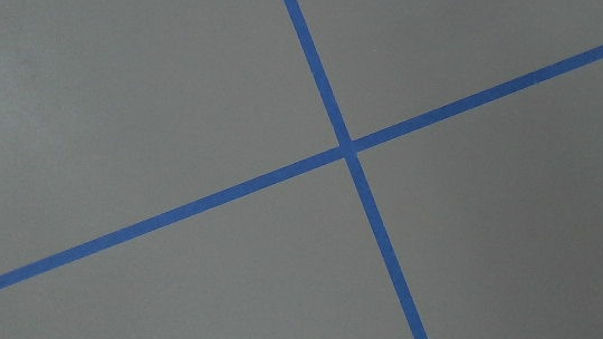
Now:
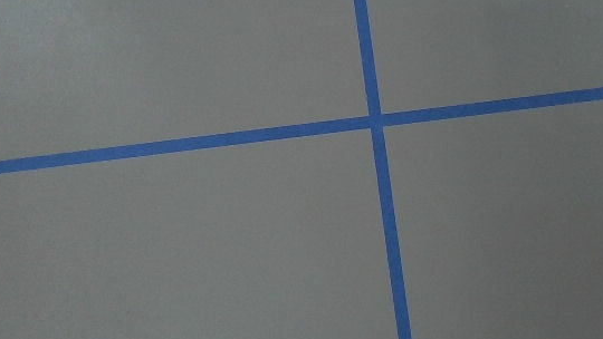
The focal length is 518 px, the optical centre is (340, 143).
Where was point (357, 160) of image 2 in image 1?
[339, 191]
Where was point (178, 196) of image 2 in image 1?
[173, 271]
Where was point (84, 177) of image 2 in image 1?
[76, 275]
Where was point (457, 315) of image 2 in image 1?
[471, 317]
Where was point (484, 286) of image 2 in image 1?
[490, 283]
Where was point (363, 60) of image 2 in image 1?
[321, 92]
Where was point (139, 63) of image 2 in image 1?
[100, 148]
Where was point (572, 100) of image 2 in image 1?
[533, 82]
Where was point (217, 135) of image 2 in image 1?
[196, 201]
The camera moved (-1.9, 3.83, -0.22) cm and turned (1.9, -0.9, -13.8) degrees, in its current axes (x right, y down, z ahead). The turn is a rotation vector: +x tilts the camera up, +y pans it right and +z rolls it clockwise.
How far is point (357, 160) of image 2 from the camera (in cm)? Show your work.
In image 1: (339, 191)
Lens distortion: small
With the camera's turn undone = (339, 191) rotated by (-1.9, 0.9, 13.8) degrees = (334, 208)
Disparity in y = 208 - 160 = 48 px
Pixels from centre = 208 - 143 = 65 px
Depth = (focal length * move down - pixels from centre * move ahead) / disparity = (518 * 3.83 - 65 * (-0.22)) / 48 = (1983.94 - (-14.3)) / 48 = 1998.24 / 48 = 41.6 cm
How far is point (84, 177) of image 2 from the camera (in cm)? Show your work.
In image 1: (76, 275)
Lens distortion: small
With the camera's turn undone = (76, 275) rotated by (-1.9, 0.9, 13.8) degrees = (59, 226)
Disparity in y = 226 - 177 = 49 px
Pixels from centre = 226 - 143 = 83 px
Depth = (focal length * move down - pixels from centre * move ahead) / disparity = (518 * 3.83 - 83 * (-0.22)) / 49 = (1983.94 - (-18.26)) / 49 = 2002.2 / 49 = 40.9 cm
